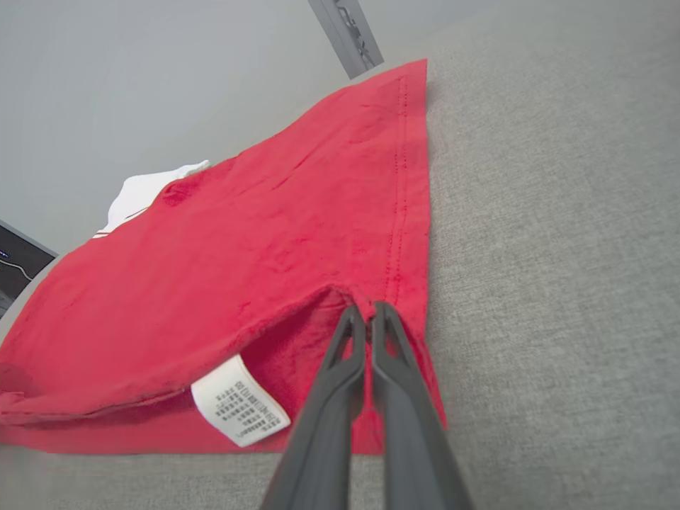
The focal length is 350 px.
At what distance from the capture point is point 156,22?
0.608 metres

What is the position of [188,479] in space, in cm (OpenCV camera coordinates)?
(-6.9, 10.2, 15.3)

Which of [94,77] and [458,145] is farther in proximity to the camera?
[94,77]

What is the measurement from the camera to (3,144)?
78.5 cm

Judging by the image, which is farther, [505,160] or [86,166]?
[86,166]

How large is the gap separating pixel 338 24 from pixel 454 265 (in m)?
0.594

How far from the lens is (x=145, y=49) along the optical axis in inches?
25.10

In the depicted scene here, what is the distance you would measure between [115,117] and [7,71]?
7.49 inches

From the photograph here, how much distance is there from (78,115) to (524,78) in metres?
0.827

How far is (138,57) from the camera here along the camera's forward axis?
648 mm

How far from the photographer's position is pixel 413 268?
150 millimetres

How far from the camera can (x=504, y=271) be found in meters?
0.136

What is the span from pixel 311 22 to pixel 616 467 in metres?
0.681

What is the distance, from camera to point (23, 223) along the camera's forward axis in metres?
0.946

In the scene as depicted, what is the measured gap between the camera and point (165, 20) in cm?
60.6

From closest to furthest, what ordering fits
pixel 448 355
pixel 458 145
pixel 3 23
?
pixel 448 355, pixel 458 145, pixel 3 23

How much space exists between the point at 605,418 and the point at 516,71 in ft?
0.737

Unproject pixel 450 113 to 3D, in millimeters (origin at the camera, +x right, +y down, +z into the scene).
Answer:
(74, -94, 237)

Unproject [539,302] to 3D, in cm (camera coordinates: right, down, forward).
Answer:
(7.3, 1.7, 12.2)

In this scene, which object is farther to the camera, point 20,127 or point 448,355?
point 20,127

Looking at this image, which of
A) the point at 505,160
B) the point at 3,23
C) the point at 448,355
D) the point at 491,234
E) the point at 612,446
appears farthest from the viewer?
the point at 3,23

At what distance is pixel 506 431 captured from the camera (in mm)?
105

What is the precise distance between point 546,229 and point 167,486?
203mm
